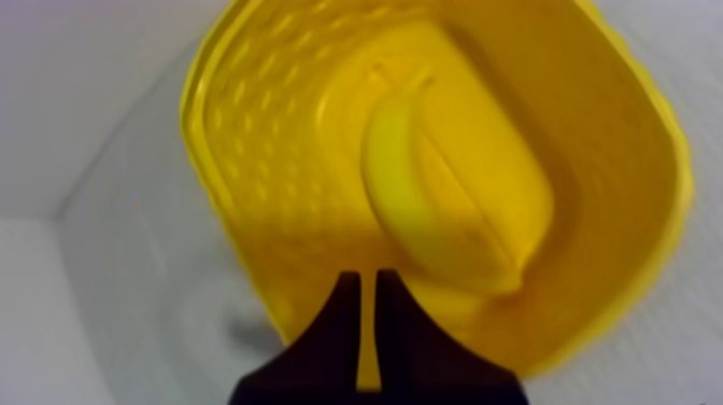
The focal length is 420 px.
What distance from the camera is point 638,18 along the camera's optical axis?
0.219 m

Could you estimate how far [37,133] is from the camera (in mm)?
316

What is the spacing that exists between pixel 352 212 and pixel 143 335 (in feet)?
0.822

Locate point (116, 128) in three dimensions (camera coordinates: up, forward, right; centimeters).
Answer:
(7.7, 36.3, -24.7)

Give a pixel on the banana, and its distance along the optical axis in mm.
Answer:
(401, 183), 254 mm

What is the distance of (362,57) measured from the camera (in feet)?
0.846

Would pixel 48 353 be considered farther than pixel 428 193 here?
Yes

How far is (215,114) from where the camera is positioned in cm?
21.4

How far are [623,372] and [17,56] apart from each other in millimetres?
509

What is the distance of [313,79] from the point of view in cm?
25.2

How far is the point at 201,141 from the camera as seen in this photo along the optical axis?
0.210 metres

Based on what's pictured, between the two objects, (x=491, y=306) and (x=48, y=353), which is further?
(x=48, y=353)

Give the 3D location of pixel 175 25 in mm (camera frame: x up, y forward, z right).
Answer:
(160, 318, -164)

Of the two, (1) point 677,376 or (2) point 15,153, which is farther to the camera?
(2) point 15,153

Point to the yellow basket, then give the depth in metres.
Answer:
(281,162), 0.247 metres

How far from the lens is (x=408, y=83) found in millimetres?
258

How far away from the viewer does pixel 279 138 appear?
0.247 metres

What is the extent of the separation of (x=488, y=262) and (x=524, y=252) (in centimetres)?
2.2

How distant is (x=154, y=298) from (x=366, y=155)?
23.7 centimetres
